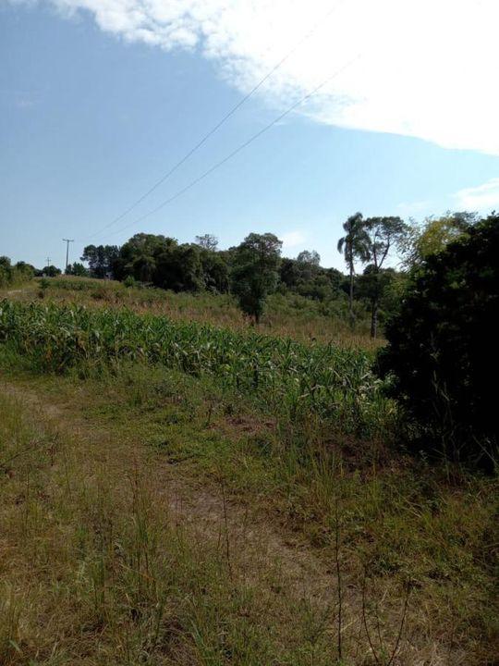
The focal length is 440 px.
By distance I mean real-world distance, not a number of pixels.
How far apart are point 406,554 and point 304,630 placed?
3.35 ft

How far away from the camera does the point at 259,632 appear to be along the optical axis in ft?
6.55

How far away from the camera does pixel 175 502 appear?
3486 millimetres

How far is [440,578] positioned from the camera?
253cm

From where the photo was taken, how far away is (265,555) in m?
2.72

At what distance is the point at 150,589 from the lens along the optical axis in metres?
2.20

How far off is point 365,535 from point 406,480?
2.28ft

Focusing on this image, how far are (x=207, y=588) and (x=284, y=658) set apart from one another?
21.6 inches

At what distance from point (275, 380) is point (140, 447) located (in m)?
2.64

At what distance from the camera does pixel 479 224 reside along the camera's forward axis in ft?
13.6

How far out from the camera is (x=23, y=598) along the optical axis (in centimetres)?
214

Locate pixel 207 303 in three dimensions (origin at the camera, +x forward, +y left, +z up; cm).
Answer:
(3481, 336, 233)

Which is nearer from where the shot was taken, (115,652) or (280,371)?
(115,652)

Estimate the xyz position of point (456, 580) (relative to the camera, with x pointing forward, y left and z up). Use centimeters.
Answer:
(249, -118, -141)

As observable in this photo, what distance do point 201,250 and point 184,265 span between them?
3677mm

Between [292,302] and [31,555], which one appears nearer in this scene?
[31,555]

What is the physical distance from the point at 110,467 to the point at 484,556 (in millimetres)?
3004

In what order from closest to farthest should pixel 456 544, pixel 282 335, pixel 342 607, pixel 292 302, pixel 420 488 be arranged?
pixel 342 607, pixel 456 544, pixel 420 488, pixel 282 335, pixel 292 302

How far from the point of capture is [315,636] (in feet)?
6.48

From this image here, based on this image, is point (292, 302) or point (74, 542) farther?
point (292, 302)

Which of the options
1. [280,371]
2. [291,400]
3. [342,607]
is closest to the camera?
[342,607]

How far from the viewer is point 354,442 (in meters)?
4.43

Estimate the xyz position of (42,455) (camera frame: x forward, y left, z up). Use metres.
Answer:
(4.07, 1.94, -1.14)
